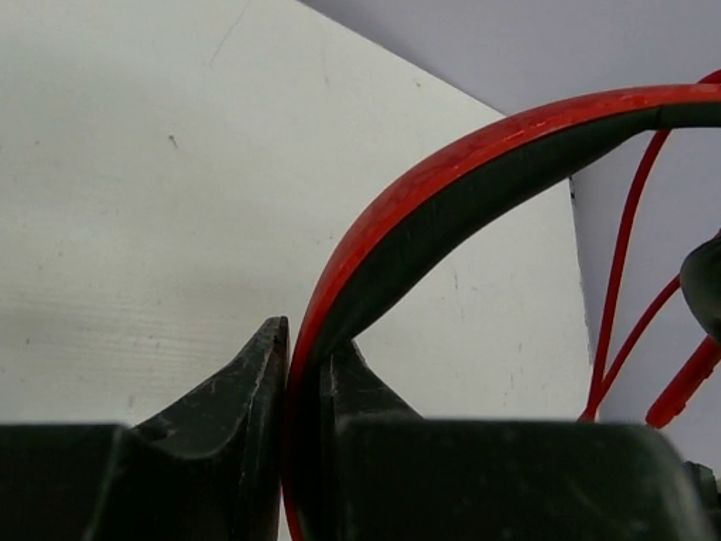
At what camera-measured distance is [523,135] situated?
0.337 feet

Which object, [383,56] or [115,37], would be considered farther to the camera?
[383,56]

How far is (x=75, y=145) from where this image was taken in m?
0.34

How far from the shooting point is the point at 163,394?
0.35m

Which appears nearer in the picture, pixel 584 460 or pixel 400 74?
pixel 584 460

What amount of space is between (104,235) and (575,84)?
0.55m

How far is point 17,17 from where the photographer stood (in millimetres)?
323

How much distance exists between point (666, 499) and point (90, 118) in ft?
1.25

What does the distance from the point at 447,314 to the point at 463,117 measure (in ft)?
0.77

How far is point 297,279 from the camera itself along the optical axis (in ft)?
1.43

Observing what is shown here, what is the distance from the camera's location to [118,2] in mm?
371

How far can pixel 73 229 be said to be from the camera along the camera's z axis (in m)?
0.33

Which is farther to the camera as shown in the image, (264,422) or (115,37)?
(115,37)

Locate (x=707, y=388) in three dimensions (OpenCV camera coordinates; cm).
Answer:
(42.8, 14.5, 70.8)

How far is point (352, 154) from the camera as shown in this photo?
1.657 feet

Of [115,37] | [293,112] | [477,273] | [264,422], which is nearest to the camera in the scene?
[264,422]

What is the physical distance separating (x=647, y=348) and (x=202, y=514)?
0.82 m

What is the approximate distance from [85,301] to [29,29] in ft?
0.56

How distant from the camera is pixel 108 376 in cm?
32.6

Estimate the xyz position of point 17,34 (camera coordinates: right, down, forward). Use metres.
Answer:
(-0.207, -0.143, 0.322)

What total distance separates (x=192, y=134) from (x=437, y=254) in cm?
32.7

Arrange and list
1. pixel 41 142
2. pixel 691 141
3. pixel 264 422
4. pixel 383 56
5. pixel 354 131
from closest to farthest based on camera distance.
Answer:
1. pixel 264 422
2. pixel 41 142
3. pixel 354 131
4. pixel 383 56
5. pixel 691 141

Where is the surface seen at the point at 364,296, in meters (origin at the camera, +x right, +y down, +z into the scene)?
(0.001, 0.005, 0.111)
